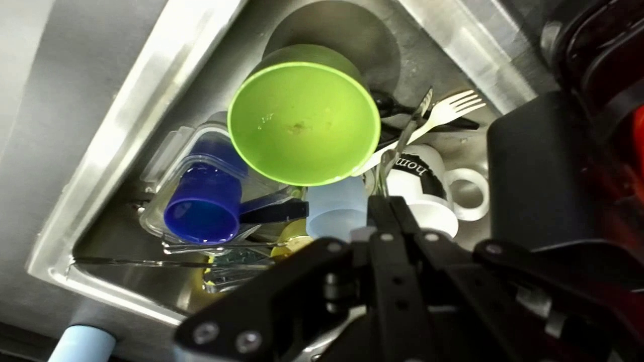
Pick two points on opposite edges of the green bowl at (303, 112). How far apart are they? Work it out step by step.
Physical span ≈ 14.8 cm
Opposite edges: (269, 55), (333, 182)
Span in the image = √((333 − 269)² + (182 − 55)²) = 142 px
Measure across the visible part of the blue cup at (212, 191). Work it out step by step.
Physical span ≈ 7.1 cm
Opposite edges: (181, 178), (240, 203)
Span in the image = √((240 − 181)² + (203 − 178)²) = 64 px
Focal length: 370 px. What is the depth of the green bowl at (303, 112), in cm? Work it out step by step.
Depth = focal length × physical span / span in the image = 370 × 14.8 / 142 = 38.6 cm
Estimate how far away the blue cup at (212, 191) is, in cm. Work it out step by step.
Depth = focal length × physical span / span in the image = 370 × 7.1 / 64 = 41.0 cm
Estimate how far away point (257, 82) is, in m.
0.332
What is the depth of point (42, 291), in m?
0.482
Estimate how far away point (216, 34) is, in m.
0.248
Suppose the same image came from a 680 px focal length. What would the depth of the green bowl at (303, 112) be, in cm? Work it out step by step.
Depth = focal length × physical span / span in the image = 680 × 14.8 / 142 = 70.9 cm
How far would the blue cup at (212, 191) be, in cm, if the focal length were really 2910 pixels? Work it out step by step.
Depth = focal length × physical span / span in the image = 2910 × 7.1 / 64 = 322.8 cm
